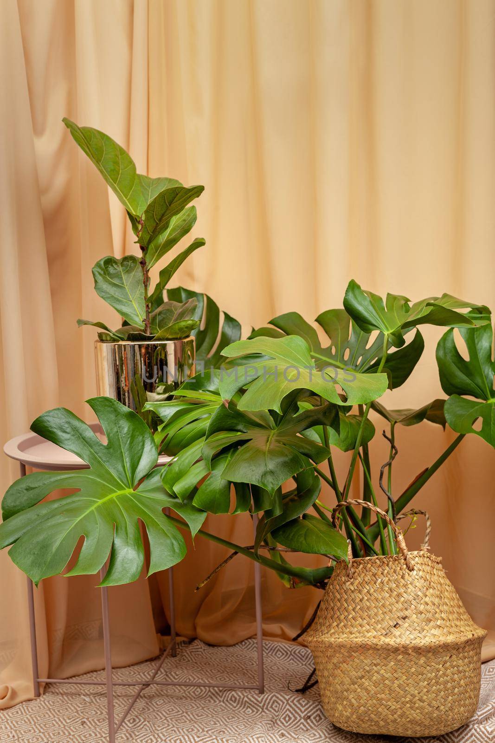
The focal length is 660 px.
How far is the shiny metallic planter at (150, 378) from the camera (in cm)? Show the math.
Opposite edges: (95, 373), (195, 373)
True size ≈ 20.1 cm
Size in the image = 195 - 95 = 100 px
Distance = focal length * true size / size in the image = 660 * 20.1 / 100 = 132.7 cm
